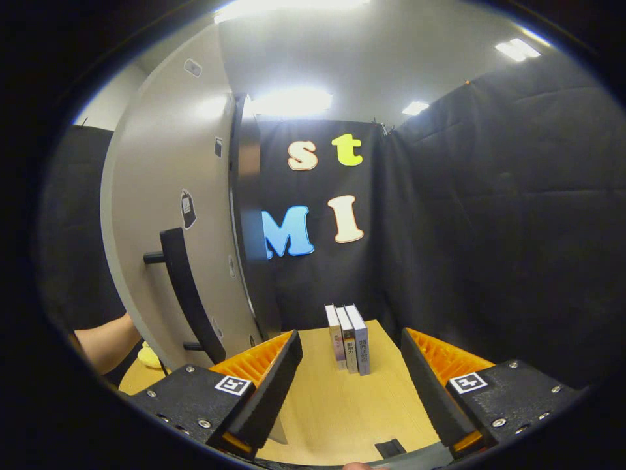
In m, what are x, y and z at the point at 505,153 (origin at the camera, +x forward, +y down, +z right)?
(0.455, -0.354, 0.675)

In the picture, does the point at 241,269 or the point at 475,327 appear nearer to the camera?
the point at 241,269

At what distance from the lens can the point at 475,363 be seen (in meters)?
0.063

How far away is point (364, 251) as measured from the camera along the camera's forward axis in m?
1.210

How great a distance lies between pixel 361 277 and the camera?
1182 millimetres

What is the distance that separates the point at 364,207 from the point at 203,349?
123.3 centimetres

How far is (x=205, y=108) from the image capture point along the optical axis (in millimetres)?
268

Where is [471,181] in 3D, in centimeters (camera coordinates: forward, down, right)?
(64.9, -25.9, 63.7)

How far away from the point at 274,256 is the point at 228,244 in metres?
0.693

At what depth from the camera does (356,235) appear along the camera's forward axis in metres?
1.224

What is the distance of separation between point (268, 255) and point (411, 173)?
3.125ft

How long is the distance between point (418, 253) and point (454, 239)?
23.8 centimetres

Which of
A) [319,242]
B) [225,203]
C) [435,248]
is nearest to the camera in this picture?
[225,203]

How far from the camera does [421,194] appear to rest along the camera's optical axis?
97.5cm

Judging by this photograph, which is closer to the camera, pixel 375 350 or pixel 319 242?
pixel 375 350

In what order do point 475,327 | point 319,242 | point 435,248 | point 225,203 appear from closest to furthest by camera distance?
1. point 225,203
2. point 475,327
3. point 435,248
4. point 319,242

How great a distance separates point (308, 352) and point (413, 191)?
1.042 m

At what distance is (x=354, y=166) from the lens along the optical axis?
131.6 cm

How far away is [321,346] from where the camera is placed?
0.730 metres

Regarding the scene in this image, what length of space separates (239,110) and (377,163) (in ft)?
3.602

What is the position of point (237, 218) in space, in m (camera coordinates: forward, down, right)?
(0.470, -0.044, -0.181)

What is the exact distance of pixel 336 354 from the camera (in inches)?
22.17

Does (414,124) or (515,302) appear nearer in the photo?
(515,302)
